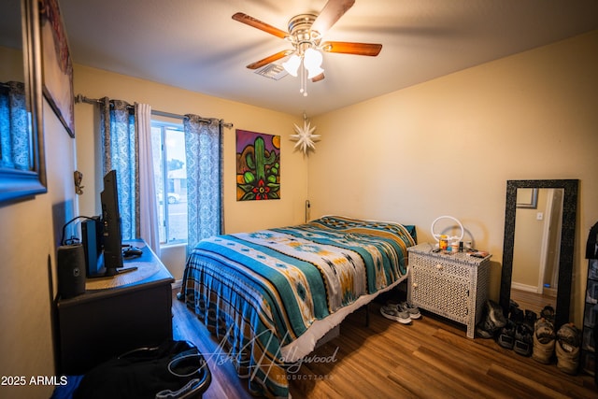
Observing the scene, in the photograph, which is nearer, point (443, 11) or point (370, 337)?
point (443, 11)

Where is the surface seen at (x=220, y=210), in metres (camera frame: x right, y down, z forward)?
(-1.10, 0.16, 3.25)

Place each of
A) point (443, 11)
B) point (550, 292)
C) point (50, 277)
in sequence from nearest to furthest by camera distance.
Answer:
point (50, 277), point (443, 11), point (550, 292)

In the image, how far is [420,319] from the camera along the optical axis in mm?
2367

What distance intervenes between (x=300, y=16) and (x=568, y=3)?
1.79m

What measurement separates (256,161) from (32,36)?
292 centimetres

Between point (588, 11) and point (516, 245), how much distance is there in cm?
182

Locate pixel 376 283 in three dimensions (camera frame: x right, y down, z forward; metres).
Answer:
(0.72, 0.79, 2.18)

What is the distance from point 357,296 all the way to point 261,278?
918 mm

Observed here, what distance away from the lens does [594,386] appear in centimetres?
155

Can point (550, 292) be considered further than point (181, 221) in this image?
No

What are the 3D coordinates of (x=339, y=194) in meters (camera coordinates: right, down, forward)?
(0.66, -0.08, 3.80)

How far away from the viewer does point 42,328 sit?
0.81m

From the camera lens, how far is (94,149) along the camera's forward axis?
2.48 metres

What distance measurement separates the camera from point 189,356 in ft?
3.31

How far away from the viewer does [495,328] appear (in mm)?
2023

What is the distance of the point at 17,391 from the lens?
0.60 meters

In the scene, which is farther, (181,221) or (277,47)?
(181,221)

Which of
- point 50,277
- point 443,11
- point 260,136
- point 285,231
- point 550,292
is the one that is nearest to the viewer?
point 50,277

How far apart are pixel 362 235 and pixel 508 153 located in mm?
1631

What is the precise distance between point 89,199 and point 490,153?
13.7ft

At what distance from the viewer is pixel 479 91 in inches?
94.1

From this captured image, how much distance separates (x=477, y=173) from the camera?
95.7 inches
